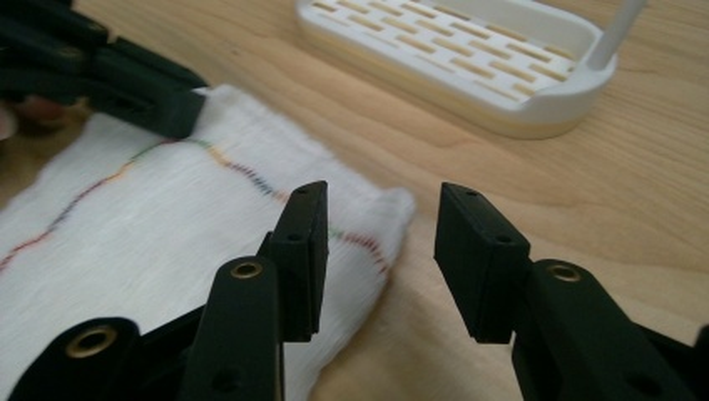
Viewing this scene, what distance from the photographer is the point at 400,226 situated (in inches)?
5.29

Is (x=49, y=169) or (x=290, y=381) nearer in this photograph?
(x=290, y=381)

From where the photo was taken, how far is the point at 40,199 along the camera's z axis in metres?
0.14

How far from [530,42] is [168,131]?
6.89 inches

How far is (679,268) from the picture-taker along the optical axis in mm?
126

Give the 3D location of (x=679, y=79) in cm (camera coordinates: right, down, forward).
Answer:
(16.1, -6.0, 17.8)

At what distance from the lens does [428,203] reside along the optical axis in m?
0.14

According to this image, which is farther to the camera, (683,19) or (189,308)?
(683,19)

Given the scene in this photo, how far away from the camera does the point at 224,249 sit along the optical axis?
12.9cm

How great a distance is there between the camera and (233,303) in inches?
2.39

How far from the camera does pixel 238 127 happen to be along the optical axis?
0.16 meters

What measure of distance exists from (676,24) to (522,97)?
0.13 metres

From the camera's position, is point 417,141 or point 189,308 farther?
point 417,141

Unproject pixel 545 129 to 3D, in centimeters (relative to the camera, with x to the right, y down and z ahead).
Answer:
(8.2, -3.0, 15.5)

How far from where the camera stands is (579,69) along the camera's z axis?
14.7cm

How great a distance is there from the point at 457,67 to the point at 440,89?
0.048 ft

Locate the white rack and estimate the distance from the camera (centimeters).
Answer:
[467,57], 17.5 centimeters
